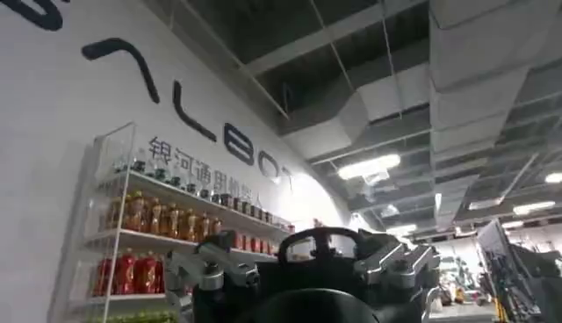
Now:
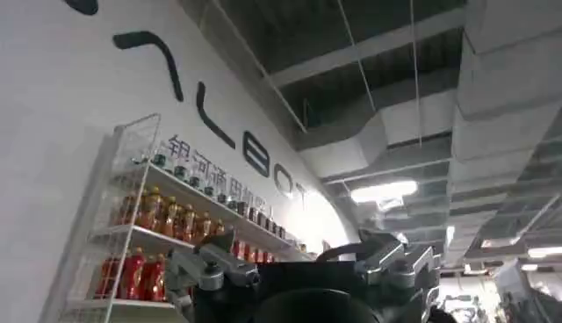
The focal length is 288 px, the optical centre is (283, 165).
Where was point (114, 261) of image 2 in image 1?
[107, 262]
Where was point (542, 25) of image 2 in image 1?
out of view
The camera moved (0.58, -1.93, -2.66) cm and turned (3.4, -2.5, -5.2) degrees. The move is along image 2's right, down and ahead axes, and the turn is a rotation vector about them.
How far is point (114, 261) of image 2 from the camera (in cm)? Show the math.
Match in image 1: (107, 262)
Lens distortion: small
Corrected for the turn = (107, 262) rotated by (-3.4, 2.5, 5.2) degrees = (112, 263)
Disparity in x = 112 − 114 = -2 px, too small to triangulate
Depth by eye ≈ 135.1 cm
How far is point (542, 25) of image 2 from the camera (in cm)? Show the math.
Match in image 1: out of view, so can't triangulate
Depth by eye ≈ 240.4 cm
